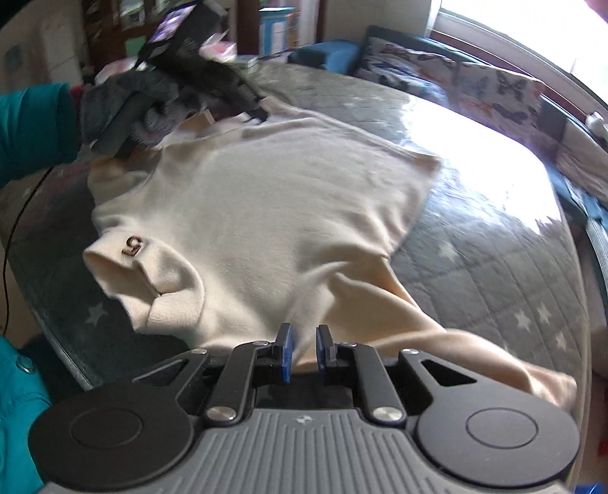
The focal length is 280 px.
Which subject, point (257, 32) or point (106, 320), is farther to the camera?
point (257, 32)

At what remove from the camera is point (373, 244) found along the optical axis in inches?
8.71

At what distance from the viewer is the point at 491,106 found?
1.28 meters

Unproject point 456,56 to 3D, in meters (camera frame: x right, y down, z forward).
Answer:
(1.001, -1.354, 1.273)

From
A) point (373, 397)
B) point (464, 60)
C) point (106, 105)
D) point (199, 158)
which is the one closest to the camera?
point (373, 397)

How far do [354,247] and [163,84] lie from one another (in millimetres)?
237

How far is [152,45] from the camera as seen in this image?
0.19m

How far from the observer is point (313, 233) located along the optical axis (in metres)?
0.23

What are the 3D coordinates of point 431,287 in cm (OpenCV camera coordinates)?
(10.4, 2.0, 21.6)

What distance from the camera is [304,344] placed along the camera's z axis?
150 millimetres

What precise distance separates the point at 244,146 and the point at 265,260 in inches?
6.86

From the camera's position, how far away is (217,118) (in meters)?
0.35

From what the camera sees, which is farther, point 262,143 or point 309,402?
point 262,143

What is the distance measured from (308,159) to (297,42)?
4.23m

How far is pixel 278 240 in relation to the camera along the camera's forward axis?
22.4cm

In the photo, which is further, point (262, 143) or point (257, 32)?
point (257, 32)

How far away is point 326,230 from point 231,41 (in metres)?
2.69

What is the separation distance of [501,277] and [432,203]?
107 mm

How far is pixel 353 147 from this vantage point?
0.32 meters

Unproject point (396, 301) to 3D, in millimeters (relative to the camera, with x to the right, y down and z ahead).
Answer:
(54, 23, 160)

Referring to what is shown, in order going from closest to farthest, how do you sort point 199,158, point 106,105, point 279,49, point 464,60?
point 106,105, point 199,158, point 464,60, point 279,49

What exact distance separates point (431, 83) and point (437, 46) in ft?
1.11

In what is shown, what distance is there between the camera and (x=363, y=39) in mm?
1512
